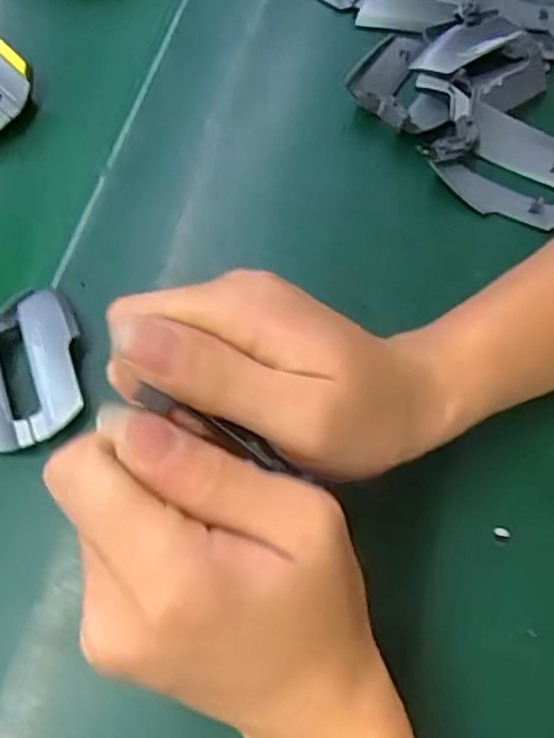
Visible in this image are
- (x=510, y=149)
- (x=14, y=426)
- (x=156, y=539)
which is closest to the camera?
(x=156, y=539)

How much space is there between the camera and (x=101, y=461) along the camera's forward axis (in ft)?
0.617

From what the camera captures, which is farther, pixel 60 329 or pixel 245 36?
pixel 245 36

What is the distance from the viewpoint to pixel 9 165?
16.64 inches

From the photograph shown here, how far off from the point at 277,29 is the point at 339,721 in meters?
0.391

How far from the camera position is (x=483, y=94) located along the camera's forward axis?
1.286ft

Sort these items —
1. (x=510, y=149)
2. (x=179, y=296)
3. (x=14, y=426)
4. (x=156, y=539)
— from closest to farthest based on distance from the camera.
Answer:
(x=156, y=539), (x=179, y=296), (x=14, y=426), (x=510, y=149)

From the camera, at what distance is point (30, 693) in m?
0.280

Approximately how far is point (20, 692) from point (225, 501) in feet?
0.490

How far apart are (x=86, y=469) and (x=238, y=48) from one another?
332mm

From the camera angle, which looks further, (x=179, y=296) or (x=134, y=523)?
(x=179, y=296)

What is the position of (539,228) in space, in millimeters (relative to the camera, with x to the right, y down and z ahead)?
(141, -76, 378)

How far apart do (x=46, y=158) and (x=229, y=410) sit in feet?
0.957

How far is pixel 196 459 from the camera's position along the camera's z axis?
0.644ft

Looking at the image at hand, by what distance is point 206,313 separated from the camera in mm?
214

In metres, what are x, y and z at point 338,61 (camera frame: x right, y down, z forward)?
(0.038, -0.190, 0.430)

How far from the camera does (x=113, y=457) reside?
0.622ft

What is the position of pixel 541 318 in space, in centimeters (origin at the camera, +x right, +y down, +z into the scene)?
(10.5, -2.0, 28.0)

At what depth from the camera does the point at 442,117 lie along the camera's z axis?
406 millimetres

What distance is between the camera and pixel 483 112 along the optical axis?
1.284ft

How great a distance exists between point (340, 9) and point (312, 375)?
32.8 cm

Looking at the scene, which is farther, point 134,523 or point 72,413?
point 72,413

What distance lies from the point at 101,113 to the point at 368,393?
12.53 inches
